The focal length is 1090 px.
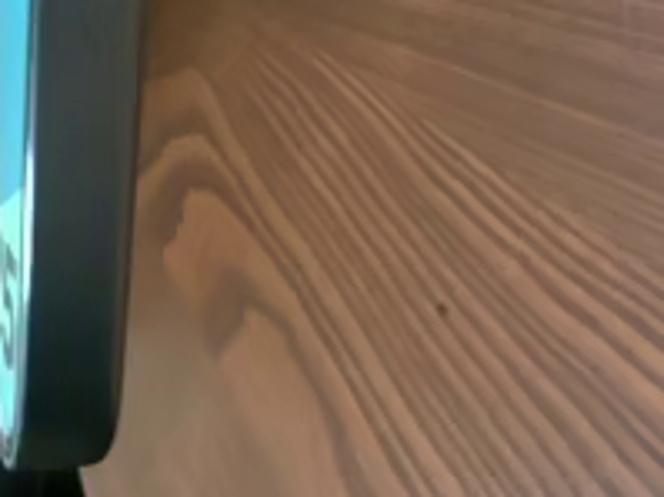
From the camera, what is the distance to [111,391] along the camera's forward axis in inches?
2.87

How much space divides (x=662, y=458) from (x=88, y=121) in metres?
0.25

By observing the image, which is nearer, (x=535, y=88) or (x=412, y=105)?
(x=535, y=88)

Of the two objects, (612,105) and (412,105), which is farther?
(412,105)

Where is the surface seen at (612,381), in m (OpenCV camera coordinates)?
(0.071, 0.035, 0.310)

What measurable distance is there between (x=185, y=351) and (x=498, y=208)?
234 millimetres

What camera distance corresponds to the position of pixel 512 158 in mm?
371

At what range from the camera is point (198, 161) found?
60.8 cm

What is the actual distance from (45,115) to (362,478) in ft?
1.11

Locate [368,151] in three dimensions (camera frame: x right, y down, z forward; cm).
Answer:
(1.3, -3.9, 45.0)

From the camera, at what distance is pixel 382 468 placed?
38.5cm

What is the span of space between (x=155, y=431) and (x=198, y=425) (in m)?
0.05

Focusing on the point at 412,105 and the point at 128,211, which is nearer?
the point at 128,211

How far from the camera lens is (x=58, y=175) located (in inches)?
2.66

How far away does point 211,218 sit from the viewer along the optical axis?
0.57m

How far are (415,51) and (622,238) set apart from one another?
0.15m

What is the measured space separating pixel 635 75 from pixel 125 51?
286mm

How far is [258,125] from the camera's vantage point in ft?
1.82

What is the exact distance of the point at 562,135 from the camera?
1.162ft

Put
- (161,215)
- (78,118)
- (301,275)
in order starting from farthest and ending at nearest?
1. (161,215)
2. (301,275)
3. (78,118)

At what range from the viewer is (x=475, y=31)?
1.341ft

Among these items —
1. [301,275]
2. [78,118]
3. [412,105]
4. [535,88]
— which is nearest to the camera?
[78,118]

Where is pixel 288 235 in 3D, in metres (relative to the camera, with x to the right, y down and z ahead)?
(-0.021, -0.006, 0.491)
